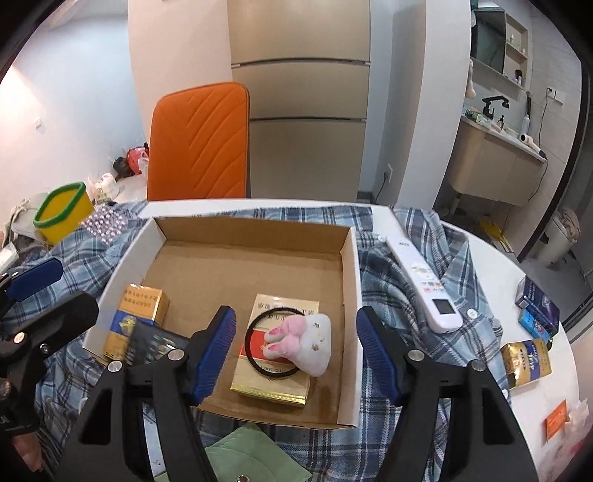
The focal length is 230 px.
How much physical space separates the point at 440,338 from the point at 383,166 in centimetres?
135.3

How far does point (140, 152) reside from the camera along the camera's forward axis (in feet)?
6.728

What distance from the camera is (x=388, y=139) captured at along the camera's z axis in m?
1.163

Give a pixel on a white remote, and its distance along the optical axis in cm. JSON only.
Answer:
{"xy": [423, 282], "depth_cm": 19.6}

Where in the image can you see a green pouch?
[252,460]

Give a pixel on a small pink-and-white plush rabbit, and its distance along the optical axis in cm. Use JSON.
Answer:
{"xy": [308, 343], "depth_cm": 13.8}

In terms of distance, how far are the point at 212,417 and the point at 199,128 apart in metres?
0.538

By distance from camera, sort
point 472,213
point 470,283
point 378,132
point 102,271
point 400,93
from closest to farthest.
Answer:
point 470,283, point 102,271, point 400,93, point 378,132, point 472,213

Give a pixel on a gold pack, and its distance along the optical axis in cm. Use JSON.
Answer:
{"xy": [272, 389], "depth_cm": 13.9}

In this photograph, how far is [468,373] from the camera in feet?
0.185

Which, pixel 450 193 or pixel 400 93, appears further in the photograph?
pixel 450 193

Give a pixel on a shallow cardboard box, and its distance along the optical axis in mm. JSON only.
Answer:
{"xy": [350, 267], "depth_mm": 201}

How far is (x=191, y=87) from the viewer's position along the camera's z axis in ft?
3.434

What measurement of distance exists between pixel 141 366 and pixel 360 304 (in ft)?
0.487

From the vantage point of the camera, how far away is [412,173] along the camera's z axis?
0.977 metres

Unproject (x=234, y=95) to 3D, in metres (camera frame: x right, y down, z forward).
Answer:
(-0.127, -0.315, 0.375)

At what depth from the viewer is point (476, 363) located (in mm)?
59

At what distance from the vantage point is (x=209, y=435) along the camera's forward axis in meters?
0.127

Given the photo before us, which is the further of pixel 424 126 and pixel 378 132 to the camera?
pixel 378 132

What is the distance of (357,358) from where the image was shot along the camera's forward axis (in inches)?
5.39

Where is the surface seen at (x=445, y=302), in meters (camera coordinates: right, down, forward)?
(0.139, 0.049, 0.176)
